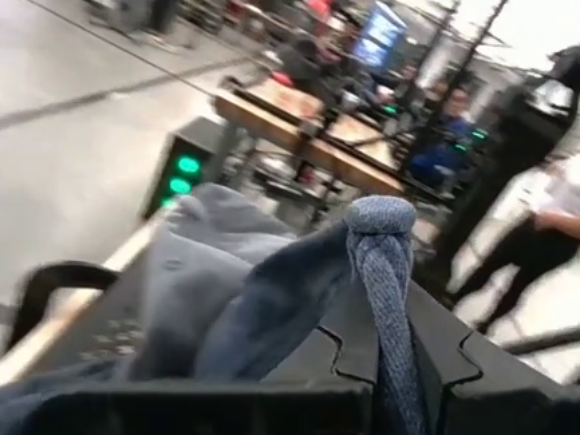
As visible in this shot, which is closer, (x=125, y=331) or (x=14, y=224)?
(x=125, y=331)

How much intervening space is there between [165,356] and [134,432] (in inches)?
6.28

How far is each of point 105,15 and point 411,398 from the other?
569.4 cm

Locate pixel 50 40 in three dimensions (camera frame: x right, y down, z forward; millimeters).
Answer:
(-1890, -1409, 3728)

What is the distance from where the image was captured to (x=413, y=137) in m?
1.700

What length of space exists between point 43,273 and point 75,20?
4799 millimetres

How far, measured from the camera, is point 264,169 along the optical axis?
9.319 feet

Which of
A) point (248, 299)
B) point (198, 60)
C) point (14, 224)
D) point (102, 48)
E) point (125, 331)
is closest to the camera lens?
point (248, 299)

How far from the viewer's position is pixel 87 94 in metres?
3.196

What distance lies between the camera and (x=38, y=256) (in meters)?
1.737

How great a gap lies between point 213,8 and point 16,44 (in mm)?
3032

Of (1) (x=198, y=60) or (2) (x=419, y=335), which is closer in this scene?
(2) (x=419, y=335)

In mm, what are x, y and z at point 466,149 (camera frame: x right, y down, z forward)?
(751, -290, 1765)

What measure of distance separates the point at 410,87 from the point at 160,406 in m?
2.974

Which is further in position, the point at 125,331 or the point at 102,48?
the point at 102,48

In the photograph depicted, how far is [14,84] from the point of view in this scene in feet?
9.282

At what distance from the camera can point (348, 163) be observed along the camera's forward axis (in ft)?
5.319

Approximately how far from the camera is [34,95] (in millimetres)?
2825

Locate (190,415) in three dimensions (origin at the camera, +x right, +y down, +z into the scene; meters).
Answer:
(-0.008, 0.016, 0.036)

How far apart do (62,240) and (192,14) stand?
4874 millimetres

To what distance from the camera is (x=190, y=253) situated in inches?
8.72

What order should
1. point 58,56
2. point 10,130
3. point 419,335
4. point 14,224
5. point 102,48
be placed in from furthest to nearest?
point 102,48
point 58,56
point 10,130
point 14,224
point 419,335

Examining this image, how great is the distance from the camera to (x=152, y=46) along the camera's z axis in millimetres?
4995
